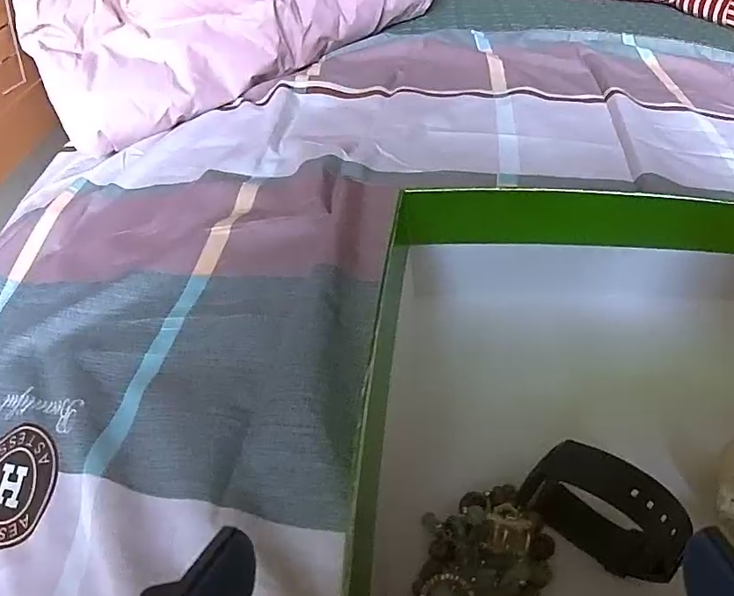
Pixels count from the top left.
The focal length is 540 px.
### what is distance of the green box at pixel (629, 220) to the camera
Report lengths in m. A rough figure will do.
About 0.25 meters.

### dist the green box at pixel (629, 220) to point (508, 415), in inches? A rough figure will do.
About 5 inches.

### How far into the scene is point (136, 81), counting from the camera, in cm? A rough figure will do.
About 51 centimeters.

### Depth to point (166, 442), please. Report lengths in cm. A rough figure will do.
About 26 centimeters.

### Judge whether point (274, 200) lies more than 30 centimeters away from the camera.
Yep.

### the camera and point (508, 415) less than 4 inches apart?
Nope.

